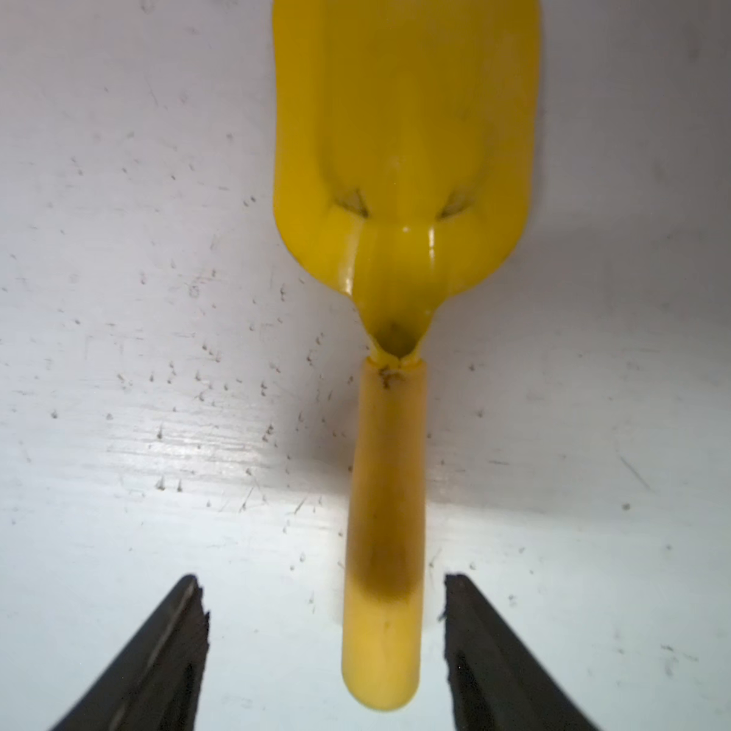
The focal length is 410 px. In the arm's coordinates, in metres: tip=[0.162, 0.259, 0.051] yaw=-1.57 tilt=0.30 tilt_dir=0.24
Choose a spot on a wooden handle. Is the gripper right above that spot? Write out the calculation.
Wooden handle: at (385, 521)
Spot straight below the gripper: (329, 503)
Gap right in the picture ~ 0.016 m
Gap up in the picture ~ 0.010 m (measured in the arm's xy plane; from this camera angle, the point appears below the landing spot)
Picture right, in the arm's axes = (cos(yaw), sin(yaw)) = (cos(-1.57), sin(-1.57)) = (0.001, -1.000)
Picture up, in the arm's axes = (-sin(yaw), cos(yaw)) = (1.000, 0.001)
Move = gap right * picture right + gap up * picture up = 0.016 * (0.001, -1.000) + 0.010 * (1.000, 0.001) = (0.010, -0.016) m
Goal = tip + move = (0.162, 0.259) + (0.010, -0.016) = (0.172, 0.243) m
Distance to move = sqrt(0.010**2 + (-0.016)**2) = 0.019 m
Lined up (within 0.02 m)? 0.019 < 0.02, so yes
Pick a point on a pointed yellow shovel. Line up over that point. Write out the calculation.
Pointed yellow shovel: at (406, 80)
Spot straight below the gripper: (329, 503)
Gap right in the picture ~ 0.017 m
Gap up in the picture ~ 0.110 m
Picture right, in the arm's axes = (cos(yaw), sin(yaw)) = (cos(-1.57), sin(-1.57)) = (0.001, -1.000)
Picture up, in the arm's axes = (-sin(yaw), cos(yaw)) = (1.000, 0.001)
Move = gap right * picture right + gap up * picture up = 0.017 * (0.001, -1.000) + 0.110 * (1.000, 0.001) = (0.110, -0.017) m
Goal = tip + move = (0.162, 0.259) + (0.110, -0.017) = (0.272, 0.242) m
Distance to move = sqrt(0.110**2 + (-0.017)**2) = 0.111 m
Lined up already (within 0.02 m)? 0.111 >= 0.02, so no
